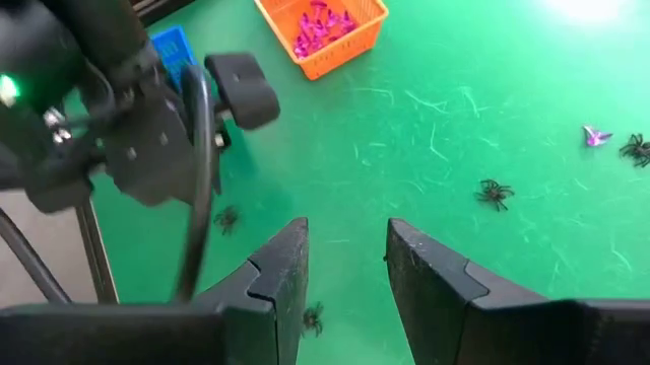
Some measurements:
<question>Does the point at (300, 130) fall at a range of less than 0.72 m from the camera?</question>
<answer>Yes.</answer>
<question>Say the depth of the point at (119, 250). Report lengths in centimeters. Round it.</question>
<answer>37 cm.</answer>
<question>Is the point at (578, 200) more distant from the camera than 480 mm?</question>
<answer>No.</answer>
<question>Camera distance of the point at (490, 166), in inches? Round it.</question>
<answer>13 in.</answer>
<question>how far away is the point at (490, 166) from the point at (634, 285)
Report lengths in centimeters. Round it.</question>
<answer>15 cm.</answer>
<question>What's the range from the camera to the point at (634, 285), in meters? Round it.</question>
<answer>0.29 m.</answer>
